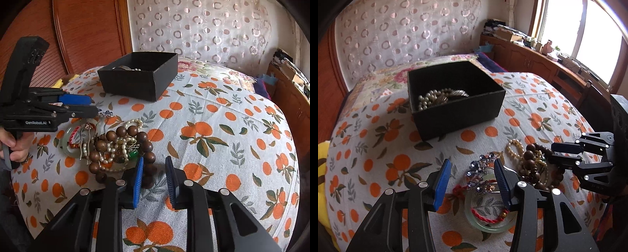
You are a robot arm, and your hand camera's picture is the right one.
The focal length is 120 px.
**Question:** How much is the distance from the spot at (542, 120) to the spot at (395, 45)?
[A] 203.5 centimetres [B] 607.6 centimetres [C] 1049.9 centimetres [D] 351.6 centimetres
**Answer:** [A] 203.5 centimetres

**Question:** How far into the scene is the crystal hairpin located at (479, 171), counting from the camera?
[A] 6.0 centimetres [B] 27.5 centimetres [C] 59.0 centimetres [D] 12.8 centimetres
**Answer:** [D] 12.8 centimetres

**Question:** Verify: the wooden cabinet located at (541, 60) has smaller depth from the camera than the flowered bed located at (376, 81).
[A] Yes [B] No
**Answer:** [B] No

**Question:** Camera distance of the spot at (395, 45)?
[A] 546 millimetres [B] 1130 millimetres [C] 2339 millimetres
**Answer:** [B] 1130 millimetres

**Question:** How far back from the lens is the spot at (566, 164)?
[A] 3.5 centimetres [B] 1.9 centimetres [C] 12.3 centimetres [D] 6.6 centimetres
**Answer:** [C] 12.3 centimetres

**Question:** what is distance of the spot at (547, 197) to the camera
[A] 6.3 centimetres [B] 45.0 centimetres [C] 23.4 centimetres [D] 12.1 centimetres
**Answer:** [A] 6.3 centimetres

